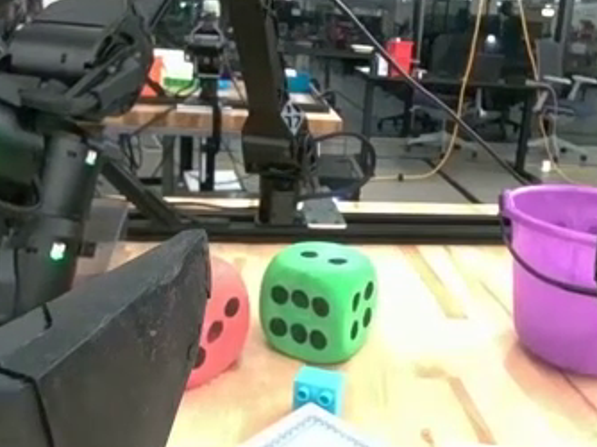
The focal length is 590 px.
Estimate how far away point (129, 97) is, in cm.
37.0
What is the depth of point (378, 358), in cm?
49.3
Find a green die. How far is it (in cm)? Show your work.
Location: (317, 290)
Opposite edges: (259, 294), (375, 311)
Span in pixels = sqrt((375 - 259)^2 + (311 - 294)^2) = 117 px
True span: about 9.9 cm
Depth = focal length * true span / span in pixels = 590 * 9.9 / 117 = 49.9 cm
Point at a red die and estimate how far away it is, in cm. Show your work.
Location: (226, 312)
Opposite edges: (214, 377), (235, 266)
Span in pixels = sqrt((235 - 214)^2 + (377 - 266)^2) = 113 px
True span: about 8.4 cm
Depth = focal length * true span / span in pixels = 590 * 8.4 / 113 = 43.9 cm
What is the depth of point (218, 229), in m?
0.720
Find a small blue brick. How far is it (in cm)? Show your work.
Location: (317, 388)
Opposite edges: (293, 386), (342, 394)
Span in pixels = sqrt((342 - 293)^2 + (394 - 386)^2) = 50 px
True span: about 3.4 cm
Depth = focal length * true span / span in pixels = 590 * 3.4 / 50 = 40.1 cm
